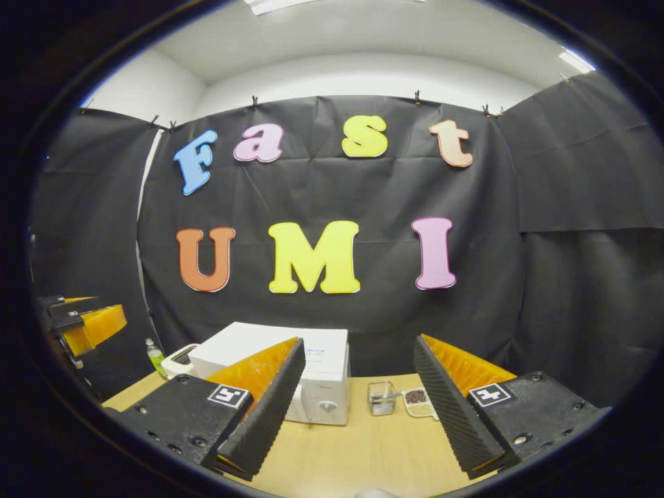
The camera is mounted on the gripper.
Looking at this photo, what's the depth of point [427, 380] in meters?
0.096 metres
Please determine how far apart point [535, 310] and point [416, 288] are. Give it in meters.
0.541 metres
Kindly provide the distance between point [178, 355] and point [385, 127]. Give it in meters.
1.317 metres
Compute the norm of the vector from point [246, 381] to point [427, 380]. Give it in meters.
0.098 metres
